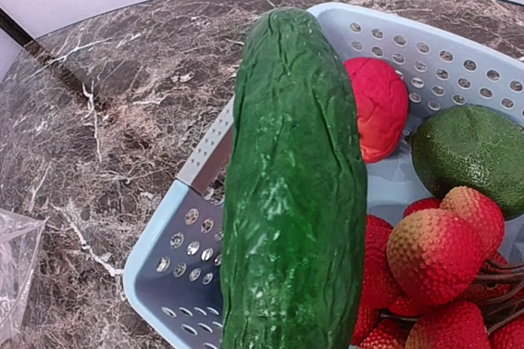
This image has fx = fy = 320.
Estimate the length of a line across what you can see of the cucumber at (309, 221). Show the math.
Real span ≈ 3.3 cm
Endpoints: (224, 217), (365, 224)
Apparent span = sqrt((365 - 224)^2 + (224 - 217)^2) = 141 px
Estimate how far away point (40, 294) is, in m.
0.265
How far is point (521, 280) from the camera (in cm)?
11.7
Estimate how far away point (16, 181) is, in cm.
34.5
